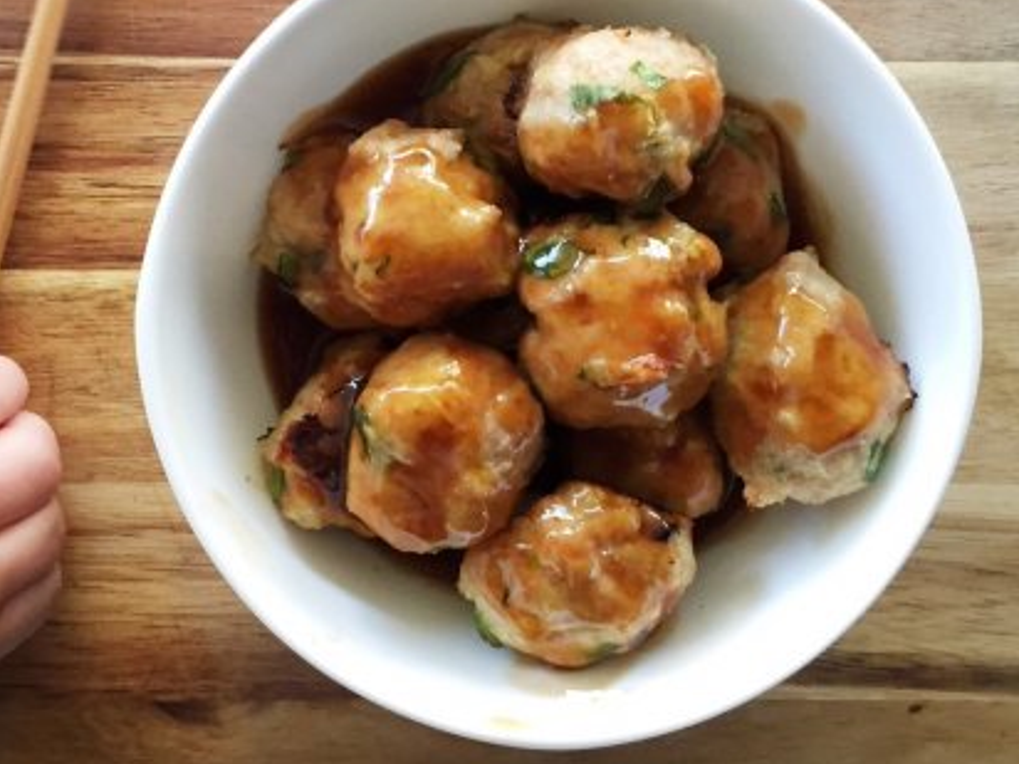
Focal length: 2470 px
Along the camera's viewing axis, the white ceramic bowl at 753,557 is 47.1 centimetres out.
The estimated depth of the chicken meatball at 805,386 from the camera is 44.1 centimetres.
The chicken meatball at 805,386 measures 3.5 centimetres across.
